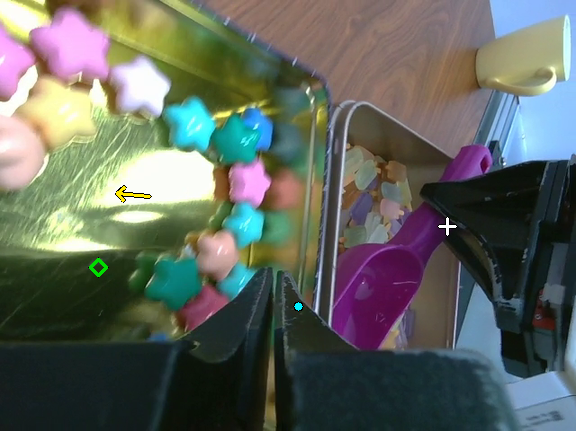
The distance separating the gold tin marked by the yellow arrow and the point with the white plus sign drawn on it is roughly 0.197 m.
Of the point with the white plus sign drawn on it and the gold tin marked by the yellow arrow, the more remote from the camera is the point with the white plus sign drawn on it.
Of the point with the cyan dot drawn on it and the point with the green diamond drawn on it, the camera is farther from the point with the green diamond drawn on it.
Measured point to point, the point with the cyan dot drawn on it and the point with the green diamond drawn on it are 0.089 m apart.
